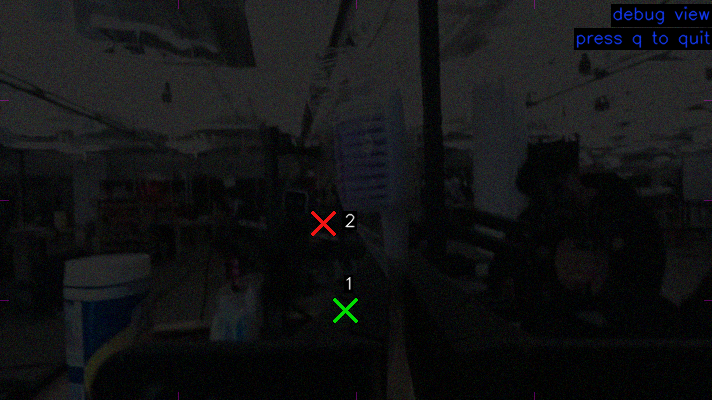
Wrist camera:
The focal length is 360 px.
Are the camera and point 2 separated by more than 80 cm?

No.

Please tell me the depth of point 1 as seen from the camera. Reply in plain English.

About 7.0 cm from the camera.

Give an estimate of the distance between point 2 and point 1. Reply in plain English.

approx 56.1 cm

